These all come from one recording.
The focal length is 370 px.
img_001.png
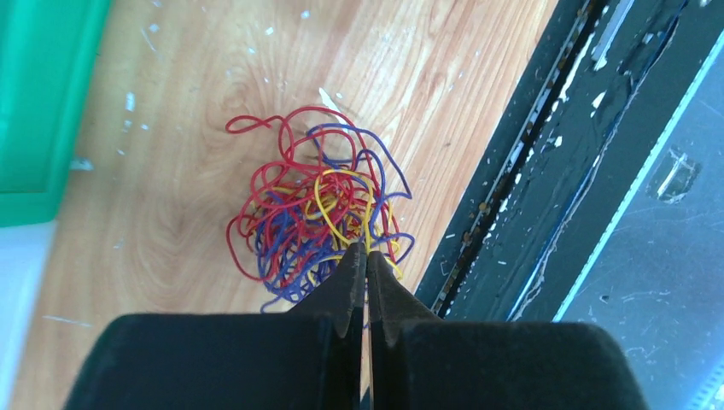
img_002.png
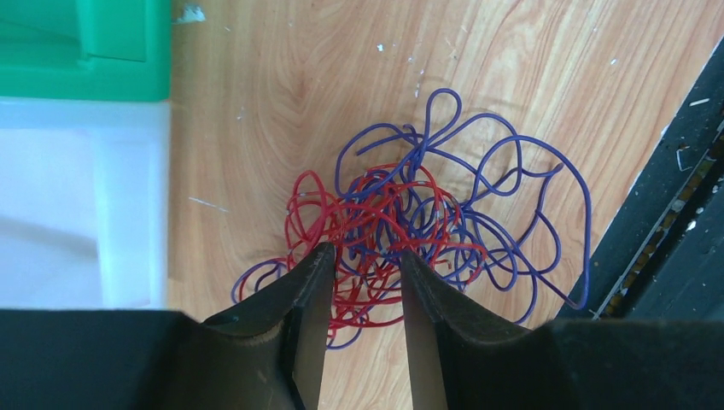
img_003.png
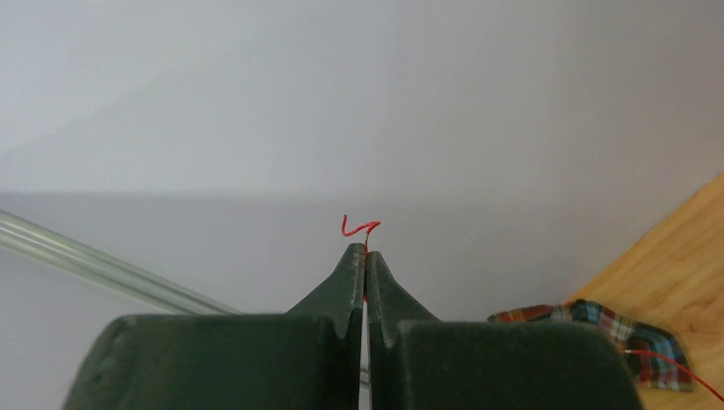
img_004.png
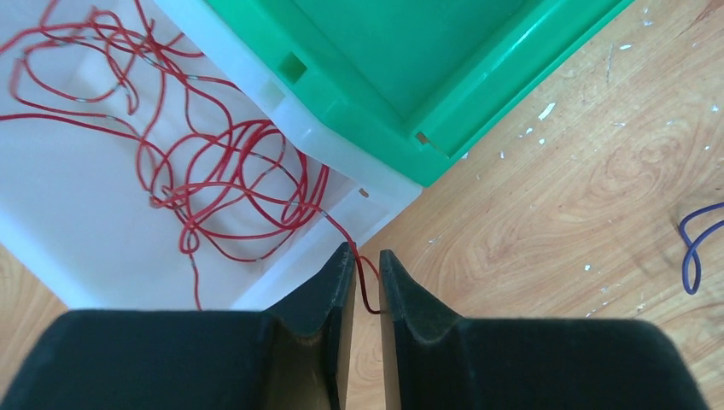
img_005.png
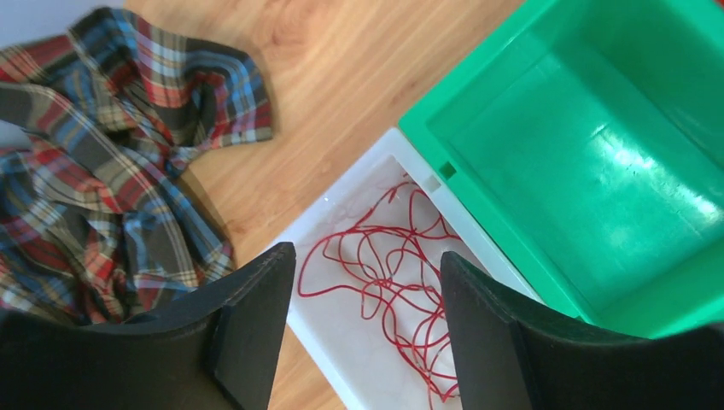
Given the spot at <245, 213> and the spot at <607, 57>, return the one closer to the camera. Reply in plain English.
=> For the spot at <245, 213> versus the spot at <607, 57>, closer to the camera is the spot at <607, 57>.
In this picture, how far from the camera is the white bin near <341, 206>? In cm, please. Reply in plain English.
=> The range from the camera to the white bin near <341, 206> is 20.4 centimetres.
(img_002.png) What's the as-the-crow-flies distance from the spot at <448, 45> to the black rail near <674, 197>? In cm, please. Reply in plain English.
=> The distance from the spot at <448, 45> to the black rail near <674, 197> is 15.2 centimetres.
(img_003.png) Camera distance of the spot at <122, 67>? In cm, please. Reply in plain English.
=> The spot at <122, 67> is at a depth of 43.3 centimetres.
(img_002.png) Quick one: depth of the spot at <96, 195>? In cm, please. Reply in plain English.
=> The spot at <96, 195> lies at roughly 15.5 centimetres from the camera.
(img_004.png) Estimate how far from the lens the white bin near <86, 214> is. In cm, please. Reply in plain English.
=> The range from the camera to the white bin near <86, 214> is 15.9 centimetres.
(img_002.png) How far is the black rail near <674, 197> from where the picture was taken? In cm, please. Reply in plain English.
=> The image puts the black rail near <674, 197> at a depth of 19.9 centimetres.
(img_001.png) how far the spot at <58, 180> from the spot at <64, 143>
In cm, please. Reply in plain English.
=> The segment joining the spot at <58, 180> and the spot at <64, 143> has a length of 1.7 centimetres.
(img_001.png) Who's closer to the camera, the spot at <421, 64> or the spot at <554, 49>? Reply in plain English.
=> Of the spot at <421, 64> and the spot at <554, 49>, the lower depth value goes to the spot at <421, 64>.
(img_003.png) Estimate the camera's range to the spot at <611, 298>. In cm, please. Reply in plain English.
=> Seen from the camera, the spot at <611, 298> lies at a depth of 57.3 centimetres.
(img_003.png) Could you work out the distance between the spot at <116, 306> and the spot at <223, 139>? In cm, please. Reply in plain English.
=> From the spot at <116, 306> to the spot at <223, 139> it is 34.2 centimetres.
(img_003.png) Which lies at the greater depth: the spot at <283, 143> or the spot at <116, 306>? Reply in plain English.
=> Of the spot at <283, 143> and the spot at <116, 306>, the one sitting further away is the spot at <116, 306>.
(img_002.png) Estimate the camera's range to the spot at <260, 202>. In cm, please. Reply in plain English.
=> The z-distance from the camera to the spot at <260, 202> is 20.1 centimetres.
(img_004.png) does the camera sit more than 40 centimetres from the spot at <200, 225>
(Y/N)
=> N
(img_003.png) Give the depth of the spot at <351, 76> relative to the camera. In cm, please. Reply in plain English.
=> From the look of it, the spot at <351, 76> is 45.0 centimetres from the camera.
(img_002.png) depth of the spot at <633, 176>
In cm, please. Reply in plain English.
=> The camera sees the spot at <633, 176> at a depth of 18.0 centimetres.
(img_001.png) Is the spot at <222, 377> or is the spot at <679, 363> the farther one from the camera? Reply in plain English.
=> Between the spot at <222, 377> and the spot at <679, 363>, the greater distance from the camera belongs to the spot at <679, 363>.
